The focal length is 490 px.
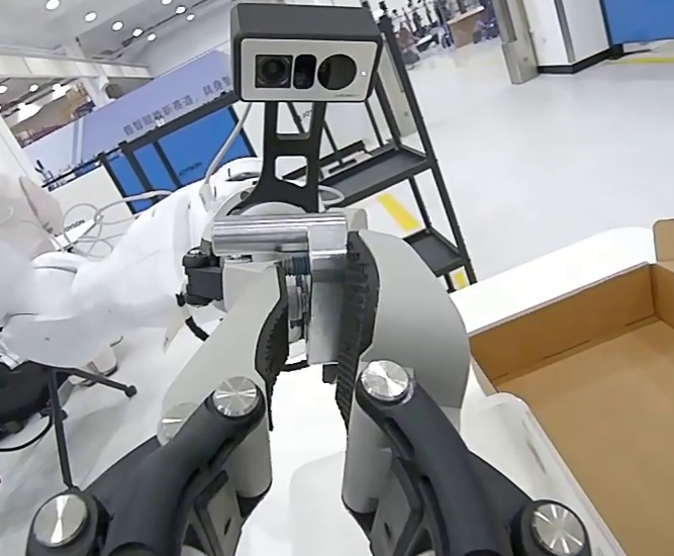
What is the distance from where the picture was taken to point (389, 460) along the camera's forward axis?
0.295 feet

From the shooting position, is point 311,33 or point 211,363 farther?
point 311,33

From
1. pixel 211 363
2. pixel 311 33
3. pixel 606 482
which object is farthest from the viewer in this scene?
pixel 606 482

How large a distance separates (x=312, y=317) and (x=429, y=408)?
0.229ft

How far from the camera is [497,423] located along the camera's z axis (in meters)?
0.374

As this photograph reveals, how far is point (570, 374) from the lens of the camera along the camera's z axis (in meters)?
0.500

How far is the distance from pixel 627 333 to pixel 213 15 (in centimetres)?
599.2

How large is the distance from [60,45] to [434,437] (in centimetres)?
695.6

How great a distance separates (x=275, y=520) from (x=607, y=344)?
15.49 inches

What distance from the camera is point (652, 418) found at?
1.383ft

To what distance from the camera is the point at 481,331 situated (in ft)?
1.638

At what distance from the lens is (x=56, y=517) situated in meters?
0.071

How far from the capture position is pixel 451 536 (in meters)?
0.067

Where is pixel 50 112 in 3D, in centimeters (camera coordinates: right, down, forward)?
(-332.5, -189.8, 549.9)

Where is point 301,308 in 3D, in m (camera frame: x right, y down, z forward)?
(-0.012, 0.009, 0.151)

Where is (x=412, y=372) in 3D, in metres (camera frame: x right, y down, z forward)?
(0.014, 0.018, 0.096)

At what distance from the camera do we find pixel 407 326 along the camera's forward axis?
0.346 feet

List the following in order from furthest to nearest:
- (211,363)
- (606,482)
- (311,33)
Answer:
(606,482) → (311,33) → (211,363)

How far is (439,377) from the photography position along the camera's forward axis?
3.92 inches

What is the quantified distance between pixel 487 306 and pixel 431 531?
2.000ft

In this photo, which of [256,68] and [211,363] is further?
[256,68]

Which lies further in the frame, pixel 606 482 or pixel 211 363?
pixel 606 482

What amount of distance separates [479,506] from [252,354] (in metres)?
0.055
